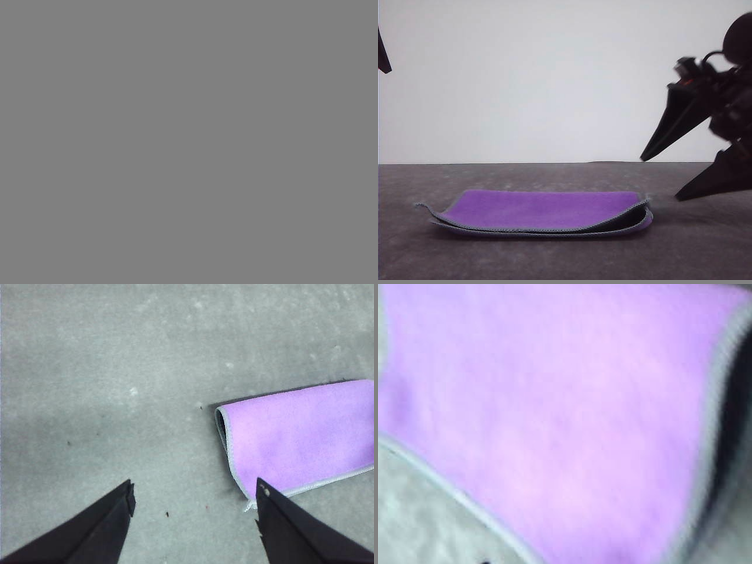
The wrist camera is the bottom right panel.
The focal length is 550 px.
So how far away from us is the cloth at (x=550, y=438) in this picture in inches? 8.7
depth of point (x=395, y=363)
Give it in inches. 12.5
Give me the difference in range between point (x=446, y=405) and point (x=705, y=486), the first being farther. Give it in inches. 4.9
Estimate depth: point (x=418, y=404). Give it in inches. 11.9
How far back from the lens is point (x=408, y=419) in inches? 12.1
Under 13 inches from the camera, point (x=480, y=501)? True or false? true
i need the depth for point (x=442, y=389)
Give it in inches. 11.2
